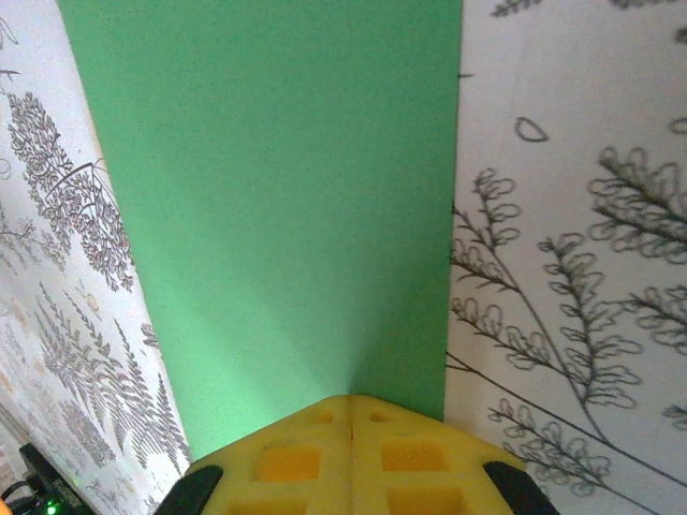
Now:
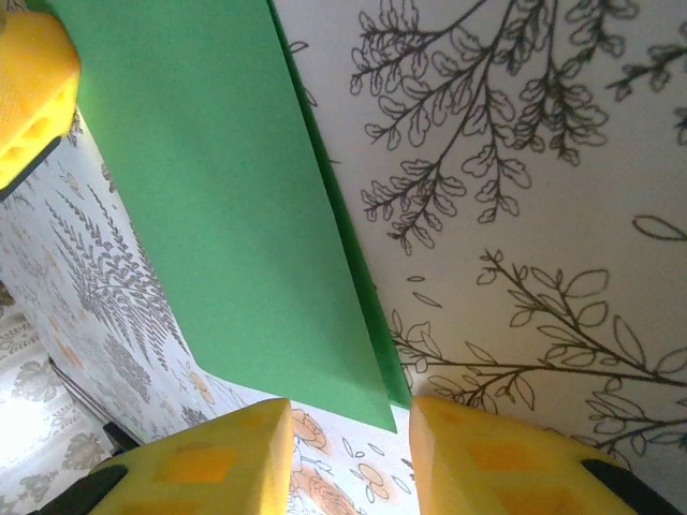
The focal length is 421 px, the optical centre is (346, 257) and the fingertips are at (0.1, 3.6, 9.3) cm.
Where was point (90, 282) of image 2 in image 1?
[70, 362]
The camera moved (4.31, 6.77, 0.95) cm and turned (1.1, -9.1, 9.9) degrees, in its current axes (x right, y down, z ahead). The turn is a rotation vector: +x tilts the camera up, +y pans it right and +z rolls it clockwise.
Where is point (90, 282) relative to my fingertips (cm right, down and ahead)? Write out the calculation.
In image 1: (70, 362)
Lens distortion: small
Without the rotation = (70, 362) rotated by (-1.1, 9.1, -9.9) degrees = (176, 399)
Disparity in y = 399 - 282 = 117 px
Pixels from centre = 399 - 257 = 142 px
Depth = (focal length * move down - pixels from centre * move ahead) / disparity = (421 * 6.77 - 142 * 0.95) / 117 = (2850.17 - 134.9) / 117 = 2715.27 / 117 = 23.2 cm
Right of the camera ≈ -14.3 cm
Down from the camera ≈ 1.4 cm
From the fingertips = (right, down, depth) - fingertips = (-14.3, 1.4, 23.2) - (0.1, 3.6, 9.3) = (-14.4, -2.2, 13.9) cm
Between the fingers? no
